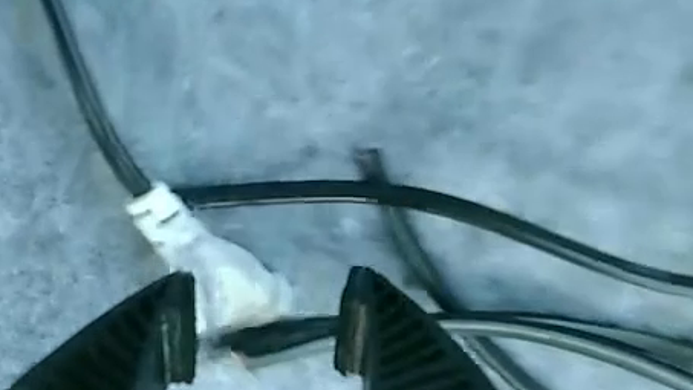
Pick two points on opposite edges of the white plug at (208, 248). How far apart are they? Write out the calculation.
Real size ≈ 3.4 cm
Edge pixels: (176, 195), (254, 325)
Size in pixels = sqrt((254 - 176)^2 + (325 - 195)^2) = 152 px
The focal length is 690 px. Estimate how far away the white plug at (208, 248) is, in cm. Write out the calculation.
Depth = focal length * real size / size in pixels = 690 * 3.4 / 152 = 15.4 cm
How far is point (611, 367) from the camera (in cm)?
15.9
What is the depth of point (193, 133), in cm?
13.8
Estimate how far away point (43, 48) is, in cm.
13.1
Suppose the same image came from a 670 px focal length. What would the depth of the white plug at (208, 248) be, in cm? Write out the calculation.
Depth = focal length * real size / size in pixels = 670 * 3.4 / 152 = 15.0 cm
